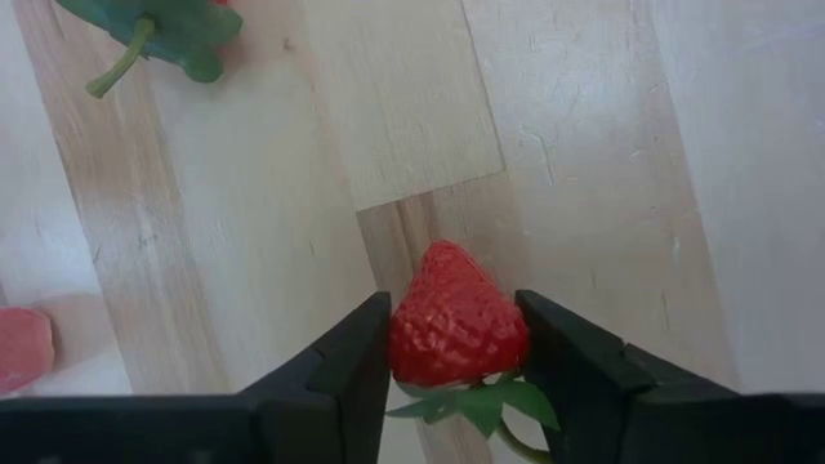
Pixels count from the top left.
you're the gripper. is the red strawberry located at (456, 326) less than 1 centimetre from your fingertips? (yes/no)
No
